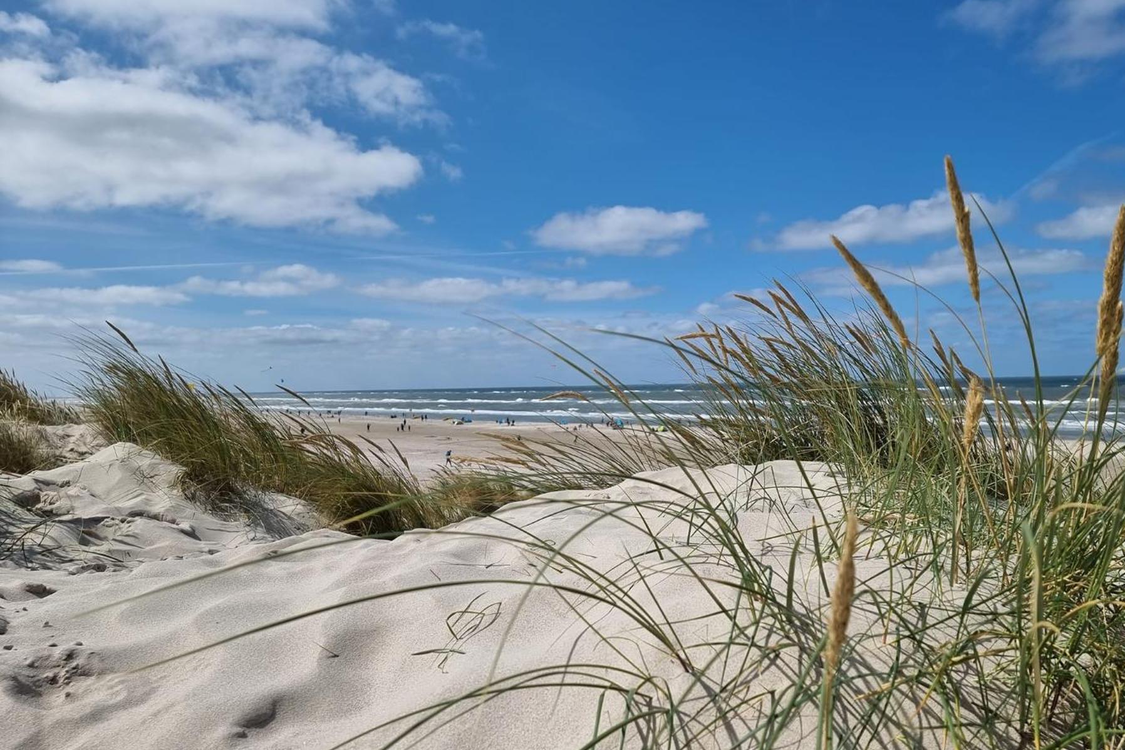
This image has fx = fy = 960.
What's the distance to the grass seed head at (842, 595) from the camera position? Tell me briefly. The camera sees the grass seed head at (842, 595) at a depth of 93.6 centimetres.
